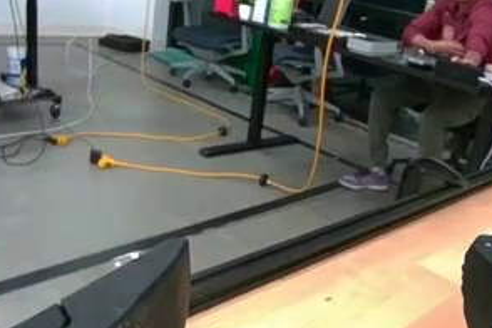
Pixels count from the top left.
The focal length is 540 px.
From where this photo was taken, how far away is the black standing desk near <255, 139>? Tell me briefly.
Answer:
Depth: 3.042 m.
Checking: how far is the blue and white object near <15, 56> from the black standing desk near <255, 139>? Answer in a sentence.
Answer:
It comes to 1.400 m.
